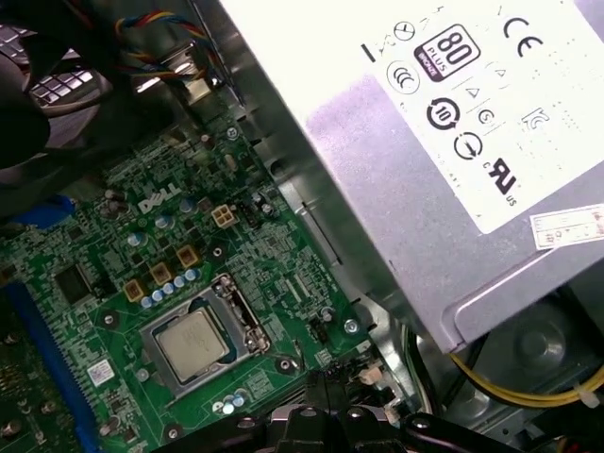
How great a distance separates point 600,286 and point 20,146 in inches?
10.32

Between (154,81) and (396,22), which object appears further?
(154,81)

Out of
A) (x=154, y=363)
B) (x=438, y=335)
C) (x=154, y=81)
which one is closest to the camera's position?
(x=438, y=335)

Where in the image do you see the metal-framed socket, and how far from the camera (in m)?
(241,312), 0.212 m

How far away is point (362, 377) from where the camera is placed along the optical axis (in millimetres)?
194

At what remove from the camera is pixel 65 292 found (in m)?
0.218

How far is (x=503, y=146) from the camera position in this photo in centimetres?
7.5

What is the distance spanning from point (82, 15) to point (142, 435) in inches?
8.30

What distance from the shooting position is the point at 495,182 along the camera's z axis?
75mm

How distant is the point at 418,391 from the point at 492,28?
0.184 m

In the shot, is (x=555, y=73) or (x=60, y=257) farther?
(x=60, y=257)

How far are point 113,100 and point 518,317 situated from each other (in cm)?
24.1

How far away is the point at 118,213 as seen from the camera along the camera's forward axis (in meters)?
0.222

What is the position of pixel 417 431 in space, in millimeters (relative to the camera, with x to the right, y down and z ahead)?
(30, 51, 95)

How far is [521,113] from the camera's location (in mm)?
75

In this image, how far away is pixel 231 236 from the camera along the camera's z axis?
21.9 centimetres

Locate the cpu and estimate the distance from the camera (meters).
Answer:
[193, 343], 0.210 meters

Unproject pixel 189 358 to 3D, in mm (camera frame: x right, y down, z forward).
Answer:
(-63, 71, 210)

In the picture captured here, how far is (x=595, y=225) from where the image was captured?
0.240ft
